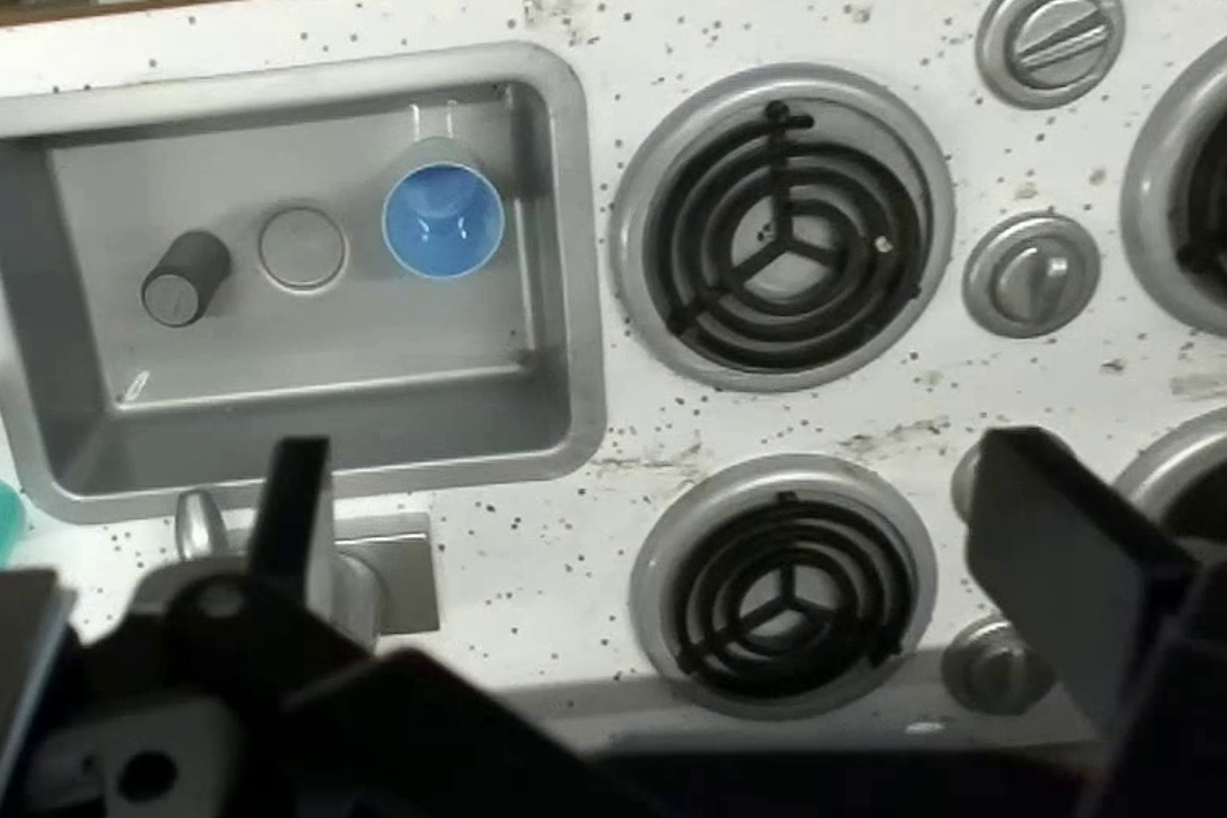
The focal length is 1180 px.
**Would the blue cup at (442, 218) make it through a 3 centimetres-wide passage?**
no

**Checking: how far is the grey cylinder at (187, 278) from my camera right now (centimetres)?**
48.2 centimetres, roughly.

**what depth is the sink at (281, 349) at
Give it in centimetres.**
I'd estimate 55.3 centimetres.

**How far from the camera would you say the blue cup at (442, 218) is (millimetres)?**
467 millimetres, roughly.

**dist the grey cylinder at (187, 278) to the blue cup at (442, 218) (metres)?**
It's about 0.107 metres.

